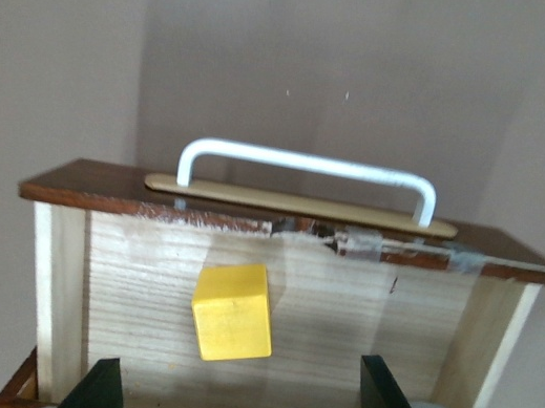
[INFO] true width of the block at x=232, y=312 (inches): 2.0
